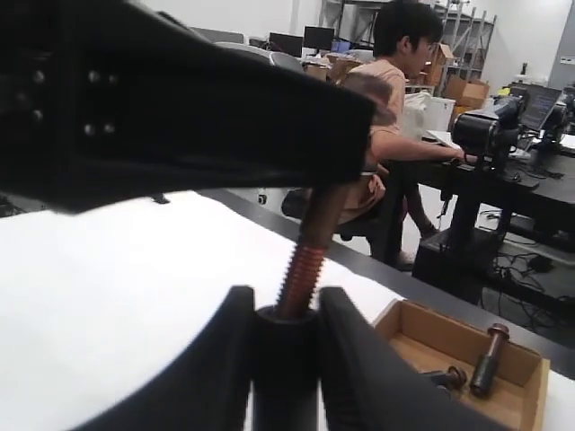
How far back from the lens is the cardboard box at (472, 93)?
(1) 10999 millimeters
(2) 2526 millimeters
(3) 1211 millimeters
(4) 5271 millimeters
4
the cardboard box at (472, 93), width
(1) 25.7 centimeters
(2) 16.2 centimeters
1
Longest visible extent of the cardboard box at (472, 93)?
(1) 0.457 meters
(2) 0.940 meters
1
